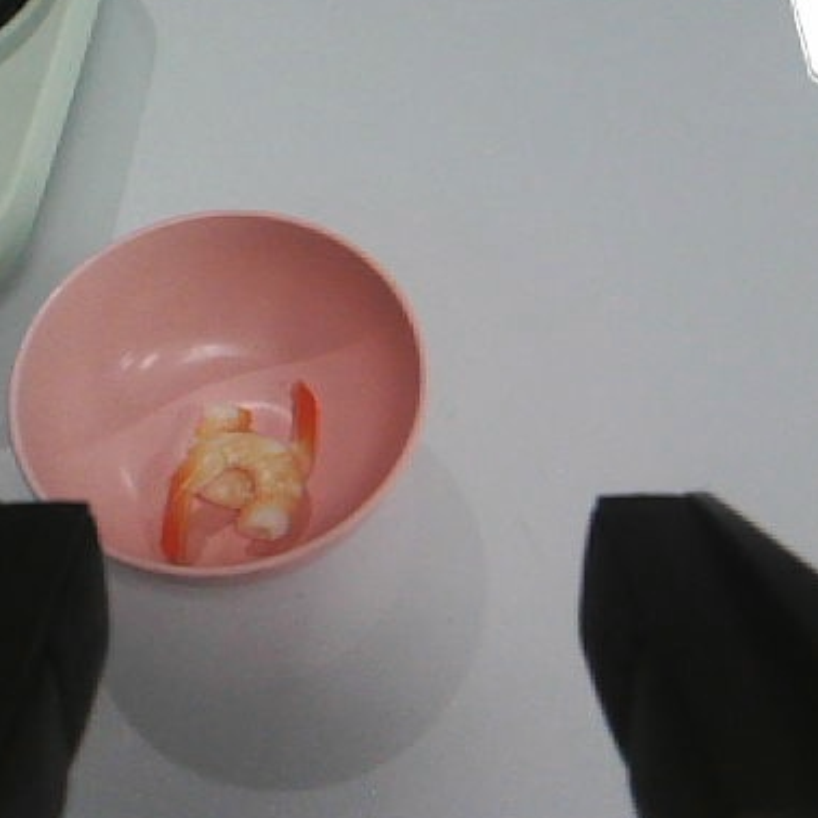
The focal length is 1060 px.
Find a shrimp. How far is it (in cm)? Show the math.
Position in the image: (243, 470)
Endpoints: (185, 456), (303, 492)
Size in pixels = sqrt((303 - 185)**2 + (492 - 456)**2) = 123 px
Physical size ~ 4.3 cm
Depth = focal length * physical size / size in pixels = 1060 * 4.3 / 123 = 37.1 cm
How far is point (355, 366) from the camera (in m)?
0.380
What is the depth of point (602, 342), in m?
0.415
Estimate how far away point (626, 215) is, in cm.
45.1
